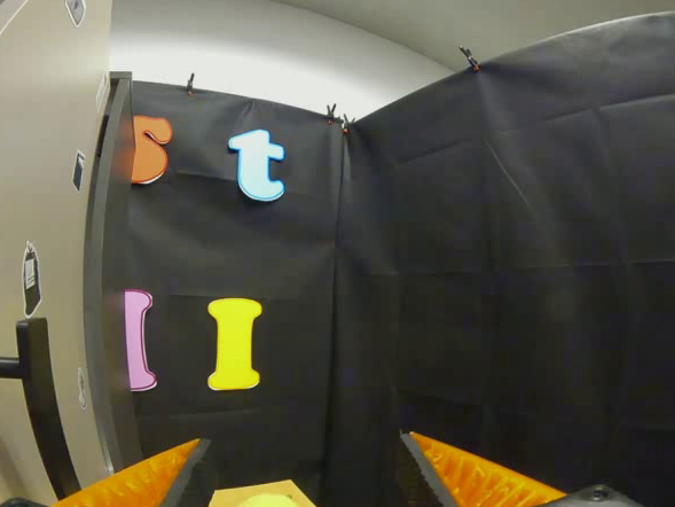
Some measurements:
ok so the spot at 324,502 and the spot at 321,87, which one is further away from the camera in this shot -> spot at 321,87
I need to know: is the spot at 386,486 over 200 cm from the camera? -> Nope.
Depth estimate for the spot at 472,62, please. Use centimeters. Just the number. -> 77.7
